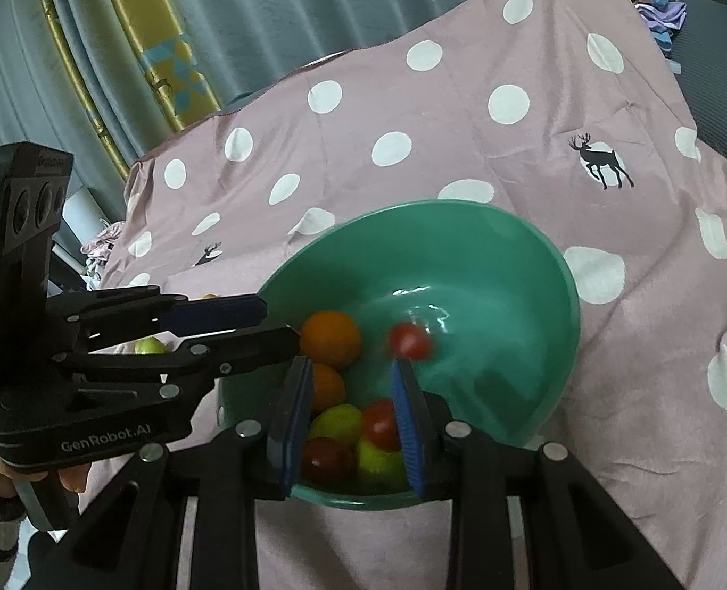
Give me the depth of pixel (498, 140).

15.6 in.

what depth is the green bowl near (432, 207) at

8.9 in.

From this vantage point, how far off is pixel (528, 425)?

3.9 in.

